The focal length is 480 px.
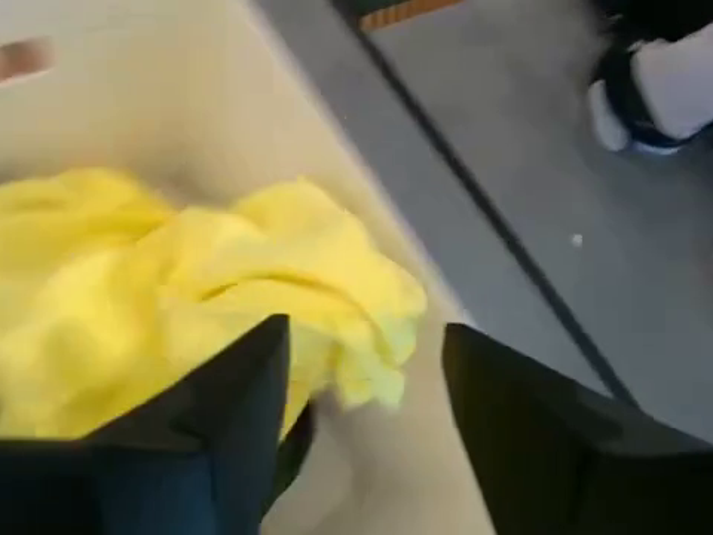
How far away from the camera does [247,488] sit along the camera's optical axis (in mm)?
73

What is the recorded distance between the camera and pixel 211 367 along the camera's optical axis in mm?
77

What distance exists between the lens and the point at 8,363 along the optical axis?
0.732 ft

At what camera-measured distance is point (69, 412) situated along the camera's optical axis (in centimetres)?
22.6

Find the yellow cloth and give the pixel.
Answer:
(143, 297)

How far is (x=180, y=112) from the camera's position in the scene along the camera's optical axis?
0.351m

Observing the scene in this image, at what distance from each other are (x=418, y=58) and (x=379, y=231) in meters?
1.585

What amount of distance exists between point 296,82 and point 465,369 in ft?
0.738

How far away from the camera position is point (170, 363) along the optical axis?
0.788ft

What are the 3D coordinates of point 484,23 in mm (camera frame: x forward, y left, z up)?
(1908, -494, 949)

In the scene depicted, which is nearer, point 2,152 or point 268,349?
point 268,349

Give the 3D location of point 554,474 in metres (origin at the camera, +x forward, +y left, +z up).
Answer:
(0.066, -0.026, -0.028)

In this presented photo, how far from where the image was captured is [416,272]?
255mm

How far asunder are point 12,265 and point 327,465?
11.09 inches

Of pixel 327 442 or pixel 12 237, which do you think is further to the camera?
pixel 327 442

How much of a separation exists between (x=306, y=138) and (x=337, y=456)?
0.270 metres

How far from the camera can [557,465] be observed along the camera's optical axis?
6.5cm

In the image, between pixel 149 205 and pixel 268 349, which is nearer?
pixel 268 349
